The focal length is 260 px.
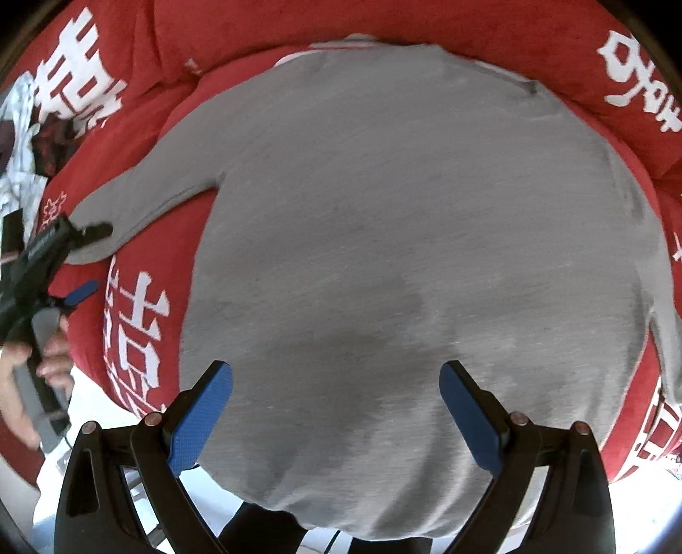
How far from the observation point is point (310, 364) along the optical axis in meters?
0.169

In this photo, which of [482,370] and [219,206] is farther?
[219,206]

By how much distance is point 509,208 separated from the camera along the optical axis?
0.155m

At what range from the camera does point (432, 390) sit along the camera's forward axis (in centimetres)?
15.0

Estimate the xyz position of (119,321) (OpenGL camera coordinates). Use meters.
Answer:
(-0.260, -0.040, -0.244)

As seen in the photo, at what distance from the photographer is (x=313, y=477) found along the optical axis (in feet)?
0.518

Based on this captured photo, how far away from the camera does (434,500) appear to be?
5.21 inches

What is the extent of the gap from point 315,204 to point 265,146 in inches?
3.34

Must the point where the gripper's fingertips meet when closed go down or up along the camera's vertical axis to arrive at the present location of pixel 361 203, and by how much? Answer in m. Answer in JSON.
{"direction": "up", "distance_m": 0.096}

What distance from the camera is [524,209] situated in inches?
6.00

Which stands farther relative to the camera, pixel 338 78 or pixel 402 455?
pixel 338 78

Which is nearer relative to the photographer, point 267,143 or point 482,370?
point 482,370

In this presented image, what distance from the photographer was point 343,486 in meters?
0.151

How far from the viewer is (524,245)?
150 millimetres

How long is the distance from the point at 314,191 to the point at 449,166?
0.340 feet

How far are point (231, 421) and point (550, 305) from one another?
10.07 inches

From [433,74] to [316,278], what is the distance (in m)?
0.240

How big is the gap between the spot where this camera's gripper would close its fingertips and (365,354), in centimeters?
3.9

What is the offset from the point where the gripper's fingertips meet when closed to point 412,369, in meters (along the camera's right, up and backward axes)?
(0.050, -0.014, -0.026)

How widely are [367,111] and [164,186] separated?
8.91 inches

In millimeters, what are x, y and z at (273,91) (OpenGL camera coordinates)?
(-60, 203, -212)

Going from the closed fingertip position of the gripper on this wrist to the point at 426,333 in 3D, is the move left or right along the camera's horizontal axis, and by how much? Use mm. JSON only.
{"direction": "right", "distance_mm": 59}

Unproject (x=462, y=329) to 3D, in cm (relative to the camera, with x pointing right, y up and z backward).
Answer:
(8.4, -2.6, -15.3)

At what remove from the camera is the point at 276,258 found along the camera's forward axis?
0.610 feet

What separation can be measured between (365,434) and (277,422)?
63mm
